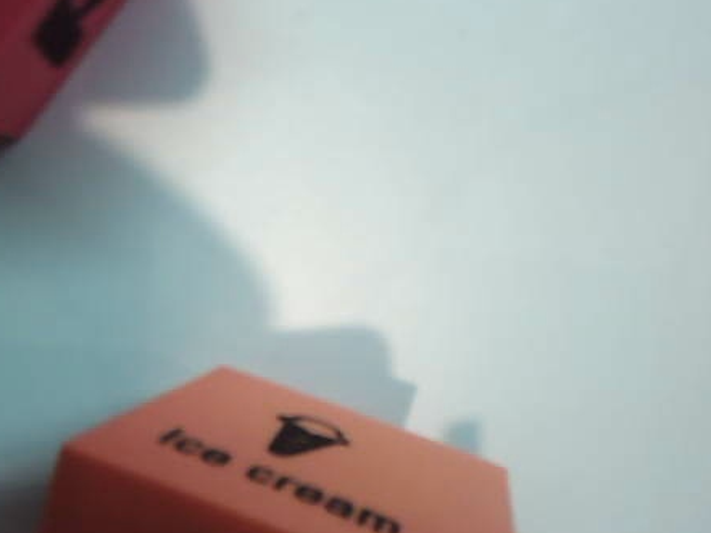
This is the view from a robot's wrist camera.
As far as I can tell, the point at (207, 140) is 127 mm from the camera.
The camera's distance to the point at (299, 171) comes out to 132 mm.
The real-world distance between the point at (153, 52) and the point at (352, 155) is approximately 38 mm.
The picture puts the point at (352, 155) at a depth of 134 mm.
Given the point at (153, 52) and the point at (632, 63), the farther one from the lens is the point at (632, 63).
Between the point at (324, 161) and the point at (299, 171), the distance is 5 mm.
